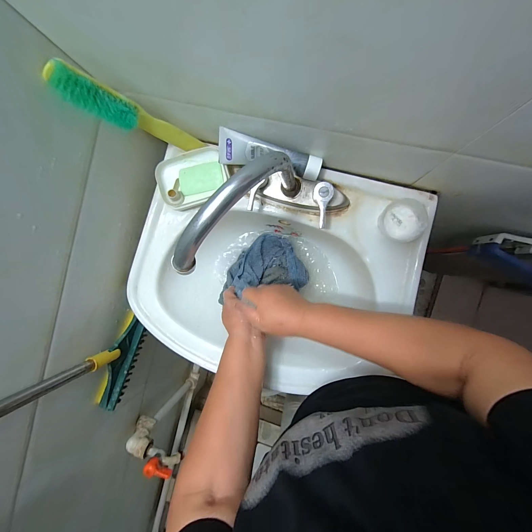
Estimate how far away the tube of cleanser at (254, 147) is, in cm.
36.2
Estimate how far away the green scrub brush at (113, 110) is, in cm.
33.4
